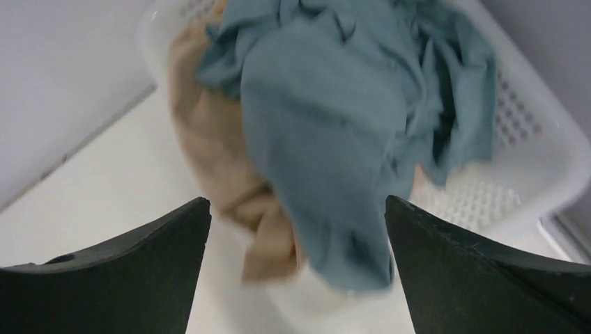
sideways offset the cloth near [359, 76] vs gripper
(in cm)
5 cm right
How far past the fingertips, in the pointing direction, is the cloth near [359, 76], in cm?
13 cm
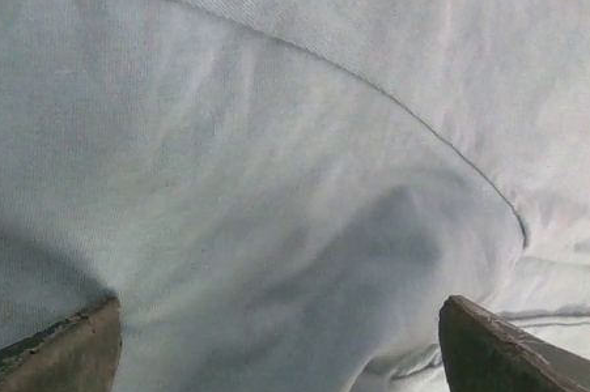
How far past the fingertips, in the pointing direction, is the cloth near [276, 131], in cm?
4 cm
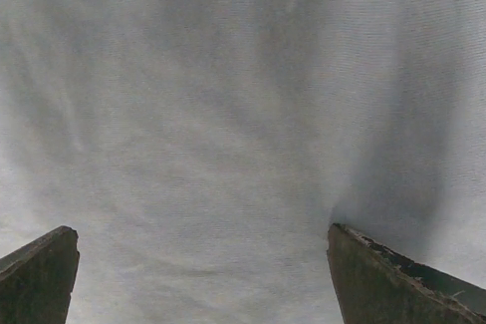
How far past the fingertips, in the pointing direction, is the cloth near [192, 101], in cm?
3 cm
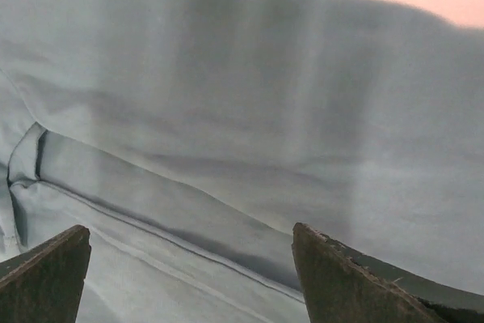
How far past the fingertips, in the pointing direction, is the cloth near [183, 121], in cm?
8 cm
